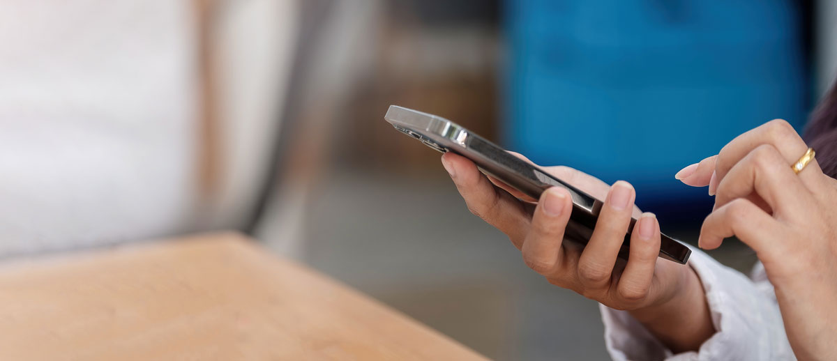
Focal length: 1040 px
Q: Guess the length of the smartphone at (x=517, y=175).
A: Around 14.6 centimeters long.
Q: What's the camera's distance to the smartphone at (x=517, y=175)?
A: The camera is 45.3 centimeters from the smartphone at (x=517, y=175).
